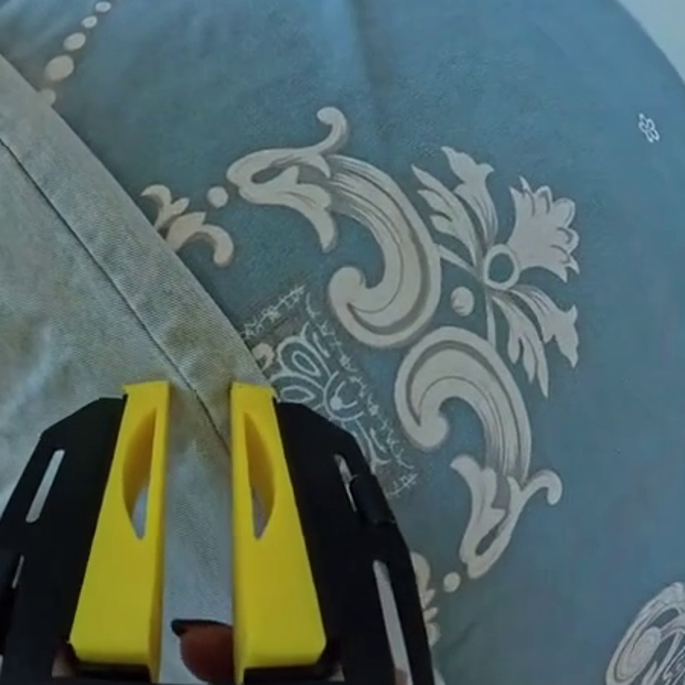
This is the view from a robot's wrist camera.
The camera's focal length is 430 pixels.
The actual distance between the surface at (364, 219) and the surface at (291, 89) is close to 4.6 inches.
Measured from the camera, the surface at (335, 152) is 11.7 inches away.
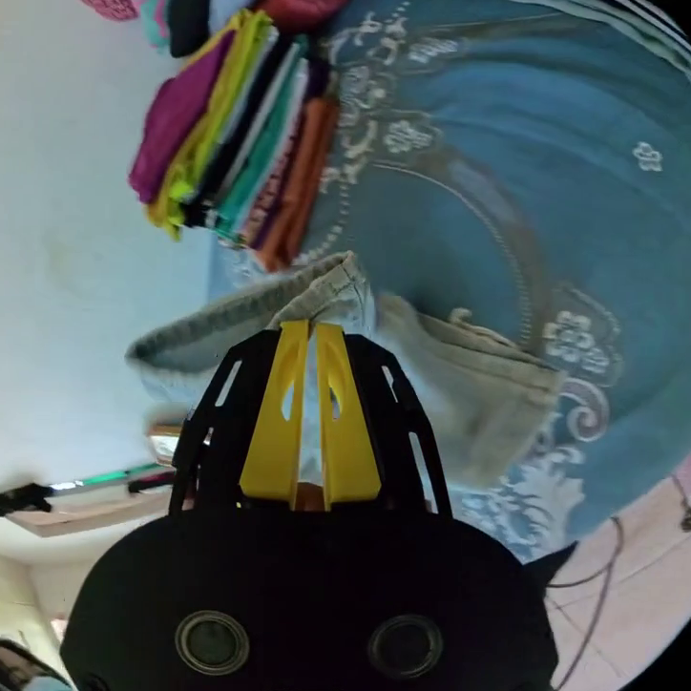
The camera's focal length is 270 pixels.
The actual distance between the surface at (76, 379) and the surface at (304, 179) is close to 57.8 inches.
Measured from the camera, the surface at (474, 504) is 13.9 inches away.
